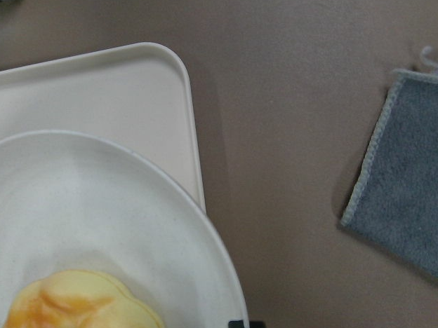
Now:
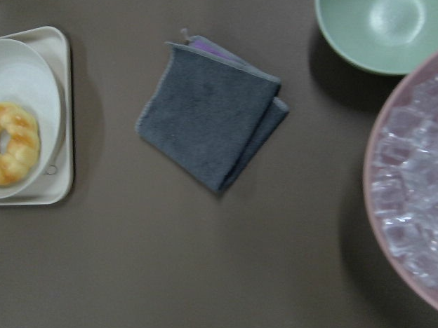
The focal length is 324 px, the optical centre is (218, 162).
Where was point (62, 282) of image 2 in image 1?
out of view
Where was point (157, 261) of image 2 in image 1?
out of view
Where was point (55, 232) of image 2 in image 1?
out of view
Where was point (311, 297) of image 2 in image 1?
out of view
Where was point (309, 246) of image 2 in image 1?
out of view
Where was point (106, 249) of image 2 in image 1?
out of view
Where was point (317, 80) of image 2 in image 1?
out of view
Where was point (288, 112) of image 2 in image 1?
out of view
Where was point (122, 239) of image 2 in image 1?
out of view
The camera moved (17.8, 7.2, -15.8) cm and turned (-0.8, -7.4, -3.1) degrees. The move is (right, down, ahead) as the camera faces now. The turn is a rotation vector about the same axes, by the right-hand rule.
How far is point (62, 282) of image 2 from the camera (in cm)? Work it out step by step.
Same point in image 1: out of view, so can't triangulate
Estimated depth ≈ 40.8 cm
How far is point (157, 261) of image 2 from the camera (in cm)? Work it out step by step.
Same point in image 1: out of view, so can't triangulate
Estimated depth ≈ 36.9 cm
